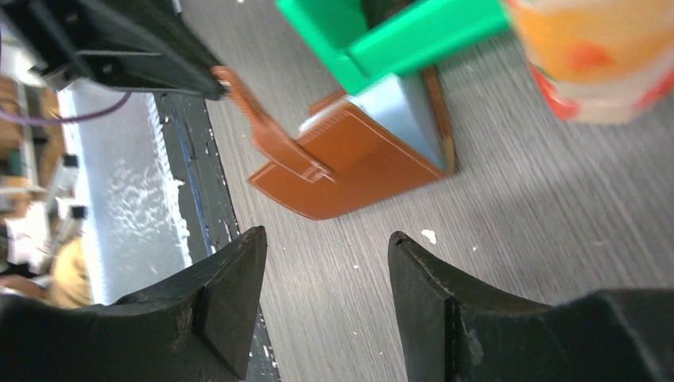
distance from camera to the spot at pixel 281,102? Reply in plain English.
The spot at pixel 281,102 appears at a camera distance of 11.5 inches.
What's the depth of the spot at pixel 327,329 in this frame? Reply in plain English.
In camera coordinates, the spot at pixel 327,329 has a depth of 10.6 inches.
Which is nearer to us in this shot, the spot at pixel 408,111 or the spot at pixel 191,132? Reply in plain English.
Of the two, the spot at pixel 408,111 and the spot at pixel 191,132, the one nearest the camera is the spot at pixel 408,111.
Which sits further from the lens, the spot at pixel 203,130 or the spot at pixel 342,26? Reply in plain English.
Of the spot at pixel 342,26 and the spot at pixel 203,130, the more remote from the camera is the spot at pixel 203,130.
depth of the spot at pixel 393,229
Reply in plain English.
The spot at pixel 393,229 appears at a camera distance of 8.9 inches.
What is the true 3D distance from the spot at pixel 281,102 to the spot at pixel 393,229? Reply in plain English.
Measured in 3D, the distance from the spot at pixel 281,102 to the spot at pixel 393,229 is 5.8 inches.
In the actual world, the spot at pixel 191,132 is how far from the spot at pixel 327,329? Reply in plain English.
The Euclidean distance from the spot at pixel 191,132 to the spot at pixel 327,329 measures 10.7 inches.
